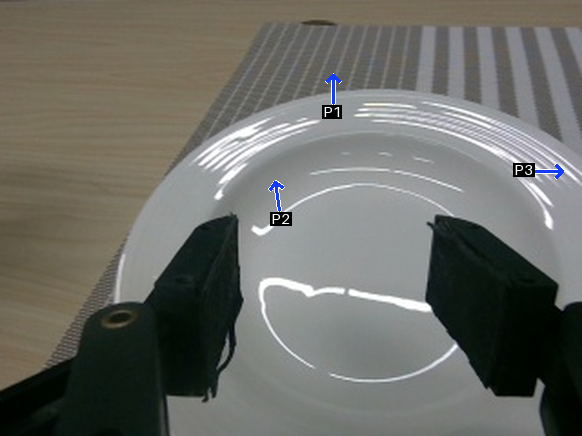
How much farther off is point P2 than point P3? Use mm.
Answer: around 41 mm
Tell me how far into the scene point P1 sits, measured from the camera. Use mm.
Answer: around 317 mm
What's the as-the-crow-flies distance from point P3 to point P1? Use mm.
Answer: around 190 mm
